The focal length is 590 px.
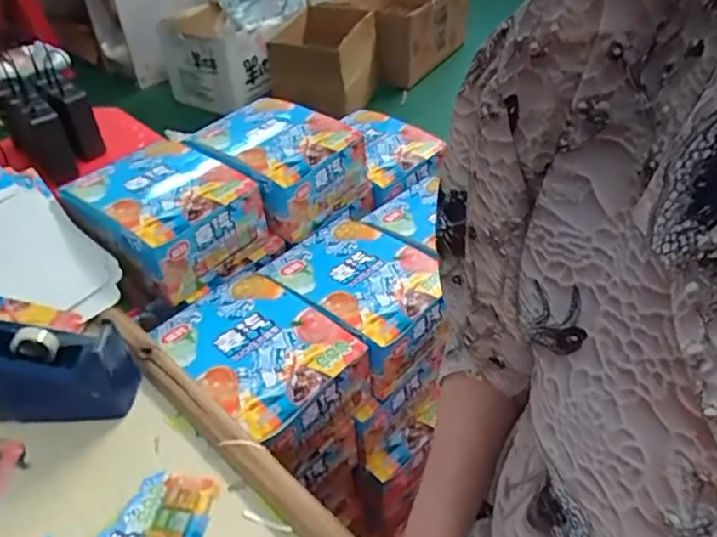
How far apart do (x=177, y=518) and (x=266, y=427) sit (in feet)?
0.377

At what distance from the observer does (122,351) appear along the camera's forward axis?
532 mm

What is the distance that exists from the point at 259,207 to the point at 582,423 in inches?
21.20

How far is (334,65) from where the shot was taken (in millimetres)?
1872

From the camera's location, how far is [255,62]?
6.745ft

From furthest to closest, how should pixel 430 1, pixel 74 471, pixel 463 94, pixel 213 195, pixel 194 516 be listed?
pixel 430 1
pixel 213 195
pixel 74 471
pixel 194 516
pixel 463 94

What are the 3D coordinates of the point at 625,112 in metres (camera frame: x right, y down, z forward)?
(0.099, -0.058, 0.219)

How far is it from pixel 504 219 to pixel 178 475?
356 mm

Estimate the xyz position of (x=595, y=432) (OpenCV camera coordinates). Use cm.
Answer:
(9.4, 6.5, 23.5)

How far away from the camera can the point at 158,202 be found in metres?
0.666

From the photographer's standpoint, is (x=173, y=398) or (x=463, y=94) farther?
(x=173, y=398)

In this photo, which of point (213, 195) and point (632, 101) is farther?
point (213, 195)

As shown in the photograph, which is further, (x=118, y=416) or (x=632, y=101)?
(x=118, y=416)

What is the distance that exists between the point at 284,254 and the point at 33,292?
0.995 ft

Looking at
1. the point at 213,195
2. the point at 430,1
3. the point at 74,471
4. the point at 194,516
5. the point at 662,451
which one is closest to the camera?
the point at 662,451

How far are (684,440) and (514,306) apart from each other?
0.385ft

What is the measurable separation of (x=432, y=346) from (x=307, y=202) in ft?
0.774

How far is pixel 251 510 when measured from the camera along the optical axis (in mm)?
461

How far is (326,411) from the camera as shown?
597 millimetres

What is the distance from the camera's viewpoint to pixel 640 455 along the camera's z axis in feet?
0.723

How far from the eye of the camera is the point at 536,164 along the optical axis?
26.5cm

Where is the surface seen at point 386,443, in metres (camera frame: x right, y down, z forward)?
(0.034, 0.212, 0.720)

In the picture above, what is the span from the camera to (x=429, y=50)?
7.347ft
